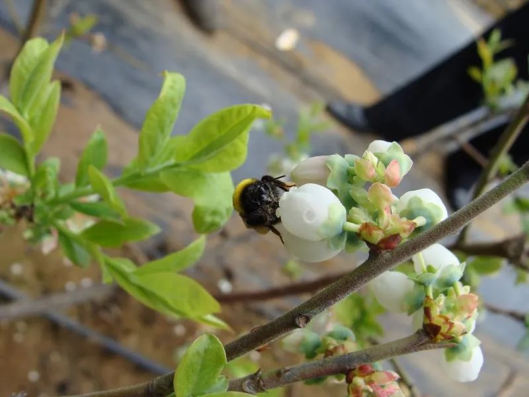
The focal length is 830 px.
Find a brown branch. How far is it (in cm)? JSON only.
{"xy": [331, 364], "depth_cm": 14.1}
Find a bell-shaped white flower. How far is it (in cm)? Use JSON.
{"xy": [311, 212], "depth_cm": 13.2}
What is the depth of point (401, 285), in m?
0.153
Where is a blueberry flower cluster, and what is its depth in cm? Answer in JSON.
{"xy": [354, 204], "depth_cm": 14.1}
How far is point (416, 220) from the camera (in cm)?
13.4
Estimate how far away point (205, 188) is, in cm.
17.3
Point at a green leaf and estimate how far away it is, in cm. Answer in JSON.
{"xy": [162, 291], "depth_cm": 17.3}
